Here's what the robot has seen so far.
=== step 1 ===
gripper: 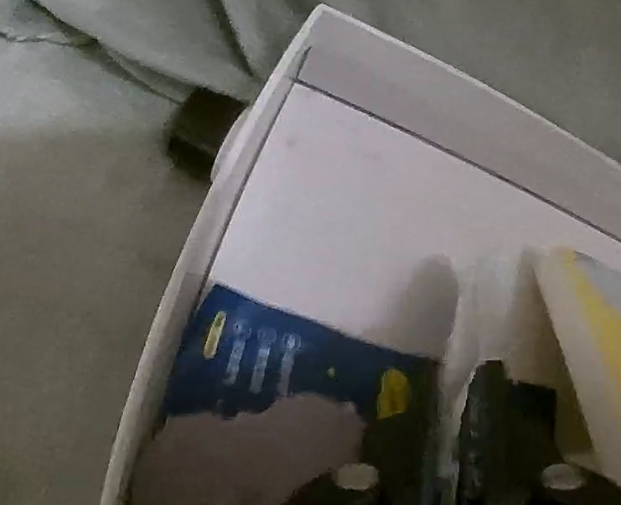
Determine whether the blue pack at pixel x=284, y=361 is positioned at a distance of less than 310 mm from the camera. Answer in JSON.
{"value": true}
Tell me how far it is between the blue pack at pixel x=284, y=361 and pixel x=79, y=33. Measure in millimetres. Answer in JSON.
{"value_mm": 173}
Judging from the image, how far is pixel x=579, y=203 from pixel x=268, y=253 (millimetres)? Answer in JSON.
{"value_mm": 137}
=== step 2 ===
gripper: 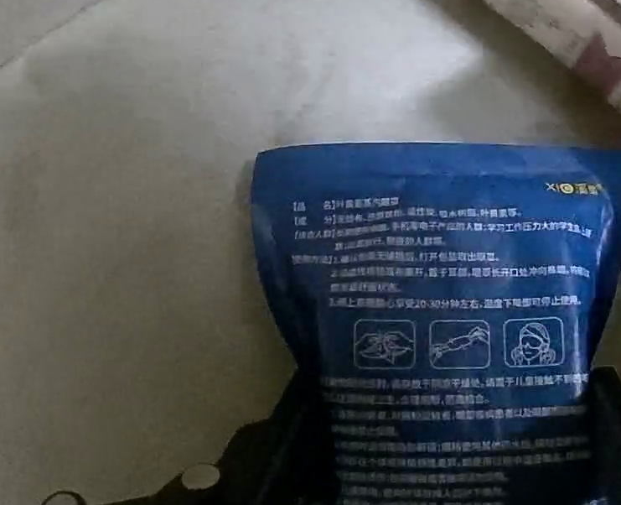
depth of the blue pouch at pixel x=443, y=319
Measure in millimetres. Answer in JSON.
{"value_mm": 104}
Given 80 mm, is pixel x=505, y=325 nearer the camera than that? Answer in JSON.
{"value": false}
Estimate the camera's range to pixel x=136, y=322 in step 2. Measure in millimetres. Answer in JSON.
{"value_mm": 142}
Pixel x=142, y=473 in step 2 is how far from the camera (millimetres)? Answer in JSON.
{"value_mm": 134}
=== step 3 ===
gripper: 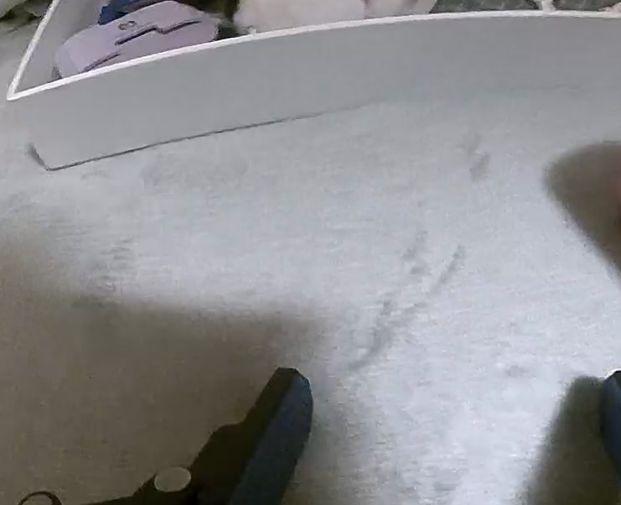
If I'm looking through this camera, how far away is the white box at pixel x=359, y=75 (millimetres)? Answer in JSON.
{"value_mm": 169}
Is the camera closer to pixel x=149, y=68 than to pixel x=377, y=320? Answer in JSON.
{"value": false}
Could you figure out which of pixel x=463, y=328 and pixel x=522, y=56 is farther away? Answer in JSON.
{"value": "pixel x=522, y=56"}
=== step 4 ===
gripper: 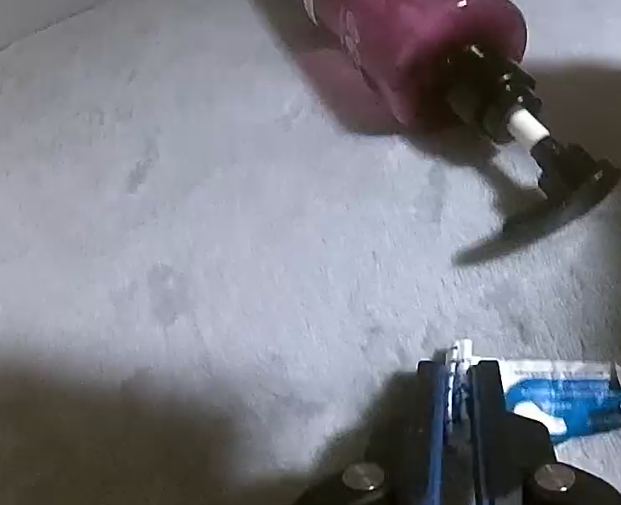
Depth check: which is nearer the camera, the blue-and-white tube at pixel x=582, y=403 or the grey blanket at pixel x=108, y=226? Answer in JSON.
{"value": "blue-and-white tube"}
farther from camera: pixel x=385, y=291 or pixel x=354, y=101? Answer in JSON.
{"value": "pixel x=354, y=101"}
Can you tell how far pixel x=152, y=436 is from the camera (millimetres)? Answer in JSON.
{"value_mm": 125}
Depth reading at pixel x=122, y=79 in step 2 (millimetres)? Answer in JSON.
{"value_mm": 158}
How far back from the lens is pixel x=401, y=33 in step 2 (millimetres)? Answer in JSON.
{"value_mm": 150}
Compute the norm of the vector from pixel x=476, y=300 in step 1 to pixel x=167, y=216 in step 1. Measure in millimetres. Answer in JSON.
{"value_mm": 114}
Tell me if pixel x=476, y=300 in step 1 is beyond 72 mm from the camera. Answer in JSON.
{"value": true}
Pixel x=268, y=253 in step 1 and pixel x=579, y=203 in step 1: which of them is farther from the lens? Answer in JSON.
{"value": "pixel x=579, y=203 in step 1"}
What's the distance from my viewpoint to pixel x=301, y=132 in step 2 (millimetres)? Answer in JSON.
{"value_mm": 147}
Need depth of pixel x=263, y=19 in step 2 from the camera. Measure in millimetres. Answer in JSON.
{"value_mm": 156}
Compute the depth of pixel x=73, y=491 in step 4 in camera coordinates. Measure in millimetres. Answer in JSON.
{"value_mm": 119}
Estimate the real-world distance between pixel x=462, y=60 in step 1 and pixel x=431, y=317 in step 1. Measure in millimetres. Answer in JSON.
{"value_mm": 92}
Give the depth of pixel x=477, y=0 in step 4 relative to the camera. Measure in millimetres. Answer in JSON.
{"value_mm": 140}
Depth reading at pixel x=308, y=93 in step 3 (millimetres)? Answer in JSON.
{"value_mm": 173}
